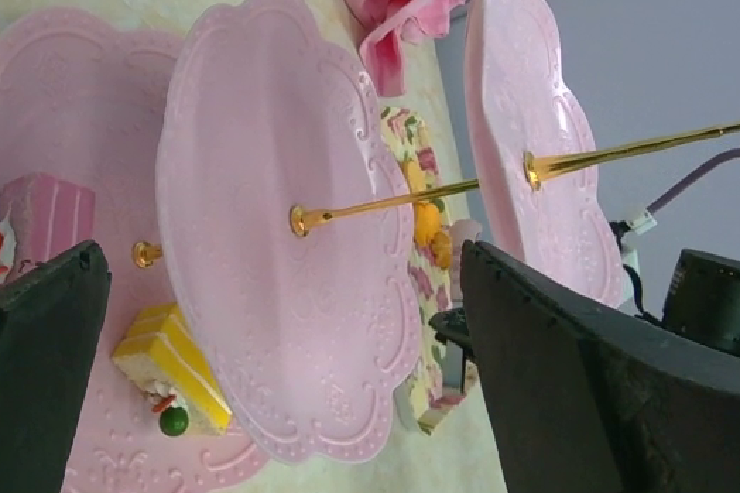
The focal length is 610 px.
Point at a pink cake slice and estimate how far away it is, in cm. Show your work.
Location: (45, 204)
Edge pixels: (12, 228), (94, 212)
Span in the image = √((94 − 12)² + (228 − 212)²) = 84 px
Real span ≈ 3.6 cm
Depth = focal length × real span / span in the image = 610 × 3.6 / 84 = 26.1 cm
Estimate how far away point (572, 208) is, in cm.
24.2
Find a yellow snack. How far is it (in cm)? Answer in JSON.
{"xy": [428, 218], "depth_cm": 63.2}
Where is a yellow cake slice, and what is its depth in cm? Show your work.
Location: (158, 358)
Edge pixels: (136, 316), (197, 434)
Span in the image = √((197 − 136)² + (434 − 316)²) = 133 px
Real span ≈ 6.8 cm
Depth = focal length × real span / span in the image = 610 × 6.8 / 133 = 31.2 cm
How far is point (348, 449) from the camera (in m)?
0.246
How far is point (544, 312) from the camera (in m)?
0.101
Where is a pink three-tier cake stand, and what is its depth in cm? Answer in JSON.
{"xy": [212, 129], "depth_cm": 23.2}
